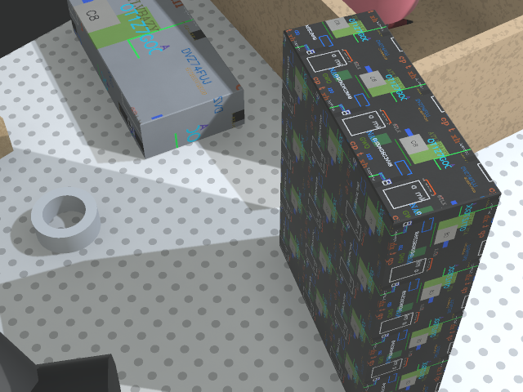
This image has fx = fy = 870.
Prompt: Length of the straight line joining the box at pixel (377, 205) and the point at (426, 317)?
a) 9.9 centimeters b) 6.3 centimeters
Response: a) 9.9 centimeters

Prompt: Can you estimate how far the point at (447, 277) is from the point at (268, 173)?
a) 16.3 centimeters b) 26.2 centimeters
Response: b) 26.2 centimeters

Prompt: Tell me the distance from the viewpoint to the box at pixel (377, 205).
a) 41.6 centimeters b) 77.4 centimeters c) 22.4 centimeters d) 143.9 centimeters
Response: a) 41.6 centimeters

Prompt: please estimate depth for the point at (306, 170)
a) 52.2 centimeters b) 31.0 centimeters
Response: a) 52.2 centimeters

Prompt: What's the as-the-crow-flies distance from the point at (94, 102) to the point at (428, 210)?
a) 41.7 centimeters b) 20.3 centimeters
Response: a) 41.7 centimeters

